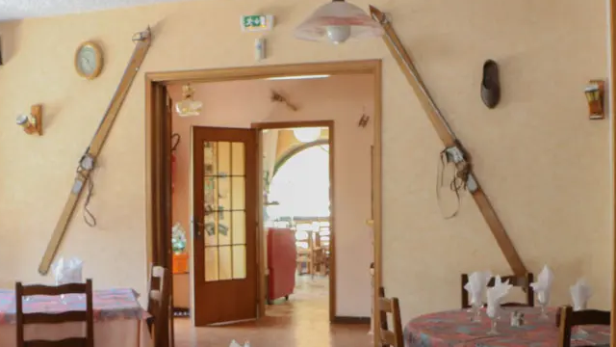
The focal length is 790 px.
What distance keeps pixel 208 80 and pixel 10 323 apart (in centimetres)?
233

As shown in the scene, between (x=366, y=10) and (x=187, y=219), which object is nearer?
(x=366, y=10)

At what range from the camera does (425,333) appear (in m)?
3.78

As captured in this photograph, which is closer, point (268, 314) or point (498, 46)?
point (498, 46)

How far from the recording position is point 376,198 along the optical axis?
5.45 meters

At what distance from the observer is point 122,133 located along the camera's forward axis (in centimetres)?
603

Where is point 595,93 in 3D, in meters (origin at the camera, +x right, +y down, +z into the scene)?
(1.79, -0.50, 4.92)

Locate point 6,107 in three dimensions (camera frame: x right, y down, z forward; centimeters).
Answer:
(-240, -52, 637)

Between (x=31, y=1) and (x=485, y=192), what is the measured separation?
3.47 m

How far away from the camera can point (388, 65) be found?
5.39 m

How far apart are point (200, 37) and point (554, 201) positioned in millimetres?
2747

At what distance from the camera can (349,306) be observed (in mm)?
8260

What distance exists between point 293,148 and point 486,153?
348 inches

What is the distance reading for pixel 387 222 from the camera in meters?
5.42

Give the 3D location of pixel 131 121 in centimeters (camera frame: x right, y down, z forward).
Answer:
(-133, -39, 601)

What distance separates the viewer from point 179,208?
937cm

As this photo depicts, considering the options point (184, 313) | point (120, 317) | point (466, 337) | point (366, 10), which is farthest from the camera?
point (184, 313)

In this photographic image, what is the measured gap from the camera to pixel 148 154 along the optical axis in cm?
595

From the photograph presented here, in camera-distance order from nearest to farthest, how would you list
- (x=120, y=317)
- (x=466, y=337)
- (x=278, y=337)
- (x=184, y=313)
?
(x=466, y=337), (x=120, y=317), (x=278, y=337), (x=184, y=313)

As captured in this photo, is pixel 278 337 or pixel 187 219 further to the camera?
pixel 187 219

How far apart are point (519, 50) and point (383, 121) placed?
1.01 m

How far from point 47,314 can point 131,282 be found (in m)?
1.95

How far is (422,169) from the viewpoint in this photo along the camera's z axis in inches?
210
